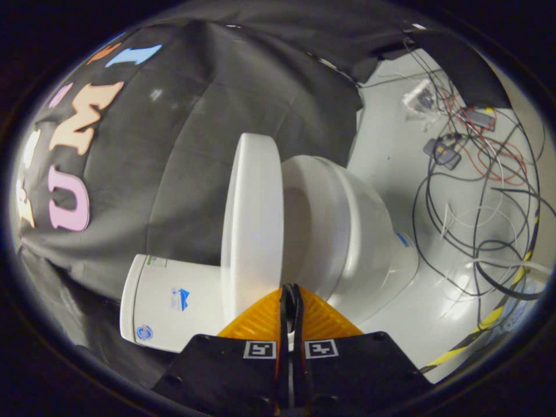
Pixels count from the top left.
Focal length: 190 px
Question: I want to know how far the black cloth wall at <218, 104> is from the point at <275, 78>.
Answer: around 25.6 centimeters

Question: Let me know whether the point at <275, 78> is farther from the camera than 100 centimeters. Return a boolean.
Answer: false

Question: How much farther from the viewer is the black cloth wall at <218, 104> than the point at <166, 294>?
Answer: around 19.6 centimeters

